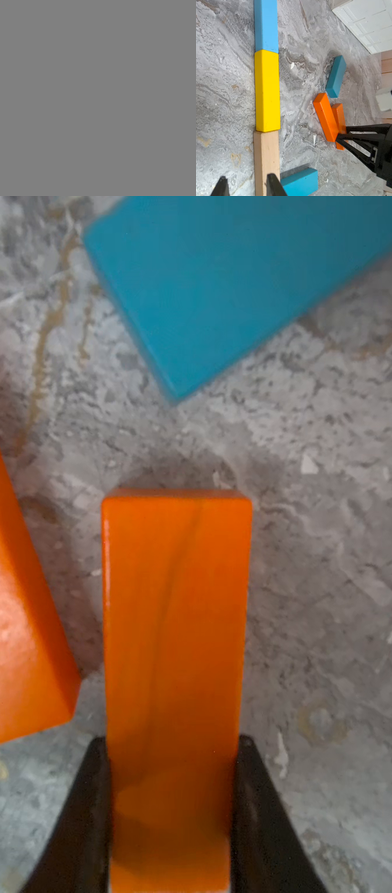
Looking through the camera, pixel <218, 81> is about 13 cm away.
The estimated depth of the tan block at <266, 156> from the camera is 16 cm.
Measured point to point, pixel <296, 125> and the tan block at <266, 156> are 8 cm apart.
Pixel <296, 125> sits 24 cm from the camera.
